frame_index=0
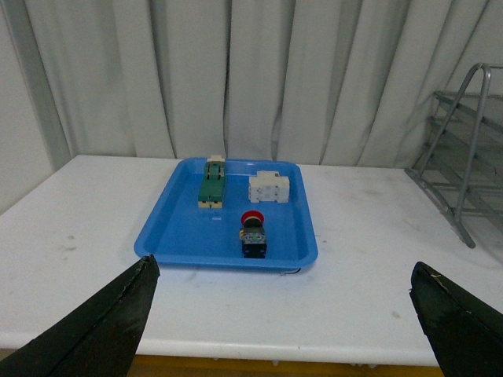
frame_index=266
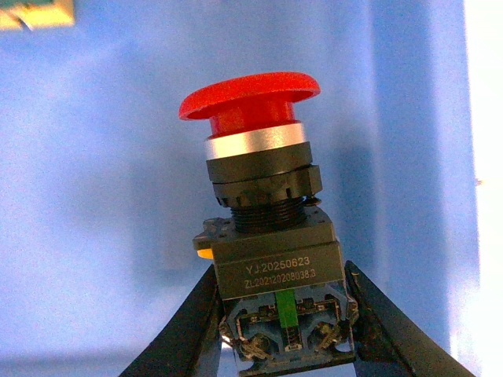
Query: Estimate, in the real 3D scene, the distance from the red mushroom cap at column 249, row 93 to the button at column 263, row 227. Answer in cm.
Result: 3.3 cm
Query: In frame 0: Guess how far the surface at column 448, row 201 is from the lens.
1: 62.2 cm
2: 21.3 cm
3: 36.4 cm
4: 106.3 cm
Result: 1
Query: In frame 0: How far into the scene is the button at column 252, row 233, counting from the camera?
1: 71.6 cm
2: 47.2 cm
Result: 2
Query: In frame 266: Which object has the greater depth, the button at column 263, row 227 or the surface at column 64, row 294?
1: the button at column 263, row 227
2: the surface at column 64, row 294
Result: 2
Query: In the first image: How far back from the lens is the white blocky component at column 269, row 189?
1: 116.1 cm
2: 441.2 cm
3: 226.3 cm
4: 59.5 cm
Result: 4
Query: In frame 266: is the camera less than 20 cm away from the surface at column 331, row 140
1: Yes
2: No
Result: 1
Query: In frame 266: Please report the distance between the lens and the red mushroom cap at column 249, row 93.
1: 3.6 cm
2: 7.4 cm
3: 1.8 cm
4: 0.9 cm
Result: 2
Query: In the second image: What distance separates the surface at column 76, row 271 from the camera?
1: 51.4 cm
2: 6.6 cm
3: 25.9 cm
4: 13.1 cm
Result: 4
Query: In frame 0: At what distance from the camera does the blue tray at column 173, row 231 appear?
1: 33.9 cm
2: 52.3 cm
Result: 2
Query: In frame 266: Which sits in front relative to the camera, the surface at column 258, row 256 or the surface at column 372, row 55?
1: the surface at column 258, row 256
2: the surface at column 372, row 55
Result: 1
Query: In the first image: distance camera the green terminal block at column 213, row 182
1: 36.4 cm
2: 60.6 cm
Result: 2
